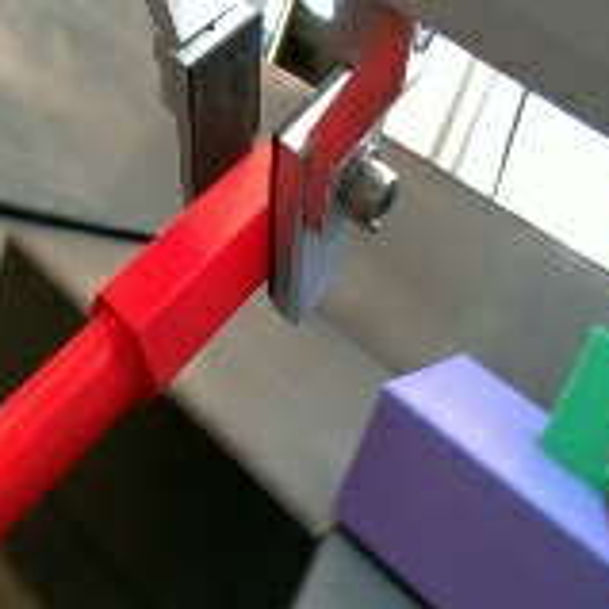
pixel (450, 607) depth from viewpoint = 243 mm
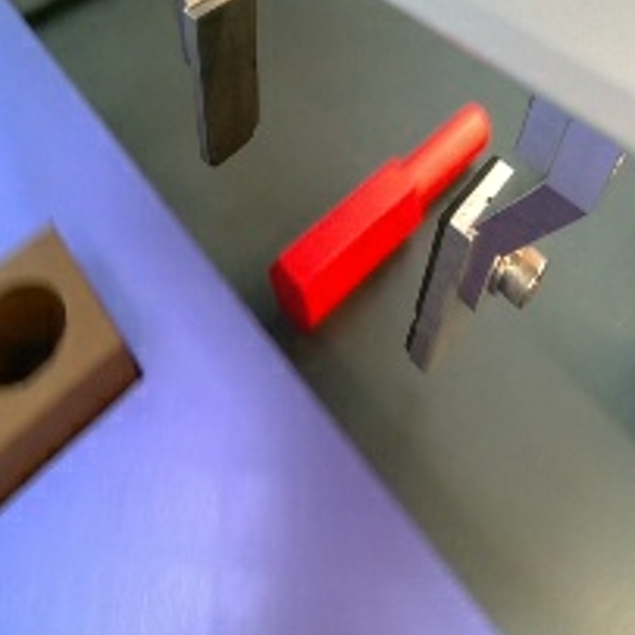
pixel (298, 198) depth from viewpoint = 196 mm
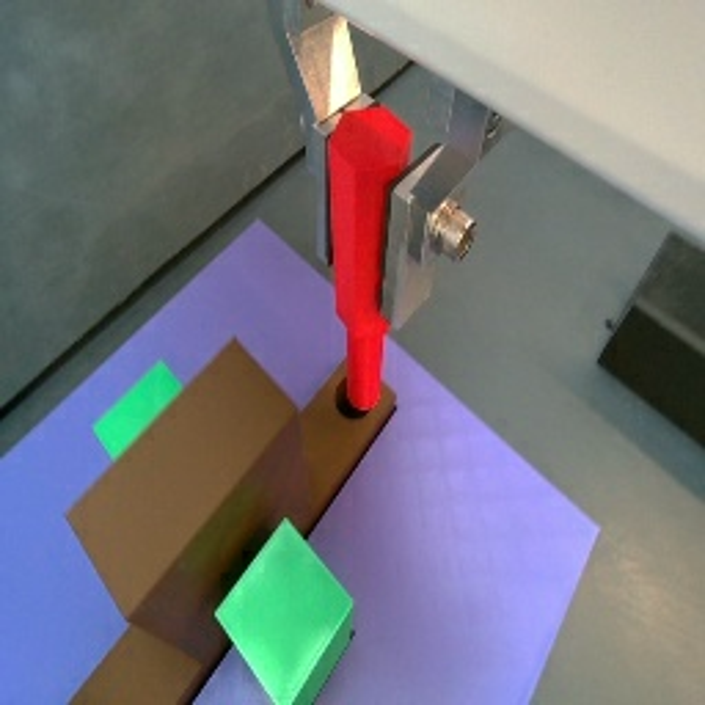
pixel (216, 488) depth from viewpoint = 119 mm
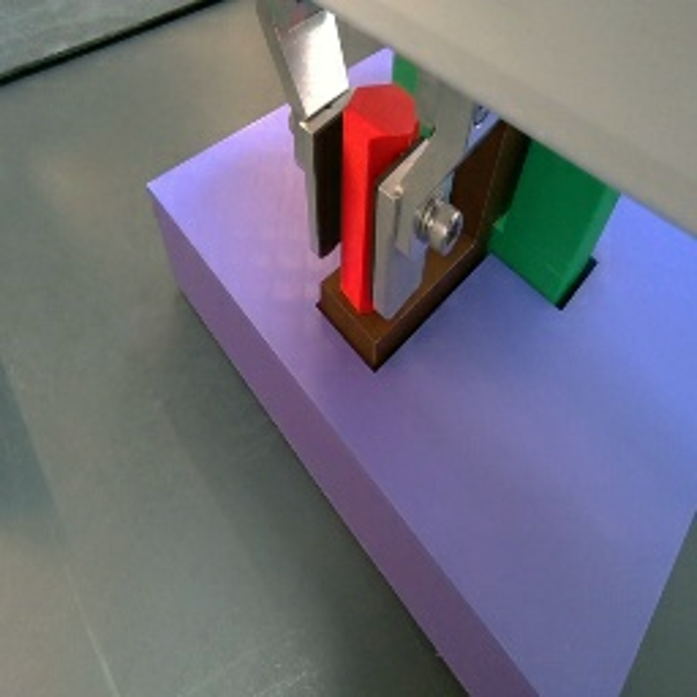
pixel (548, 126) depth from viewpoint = 65 mm
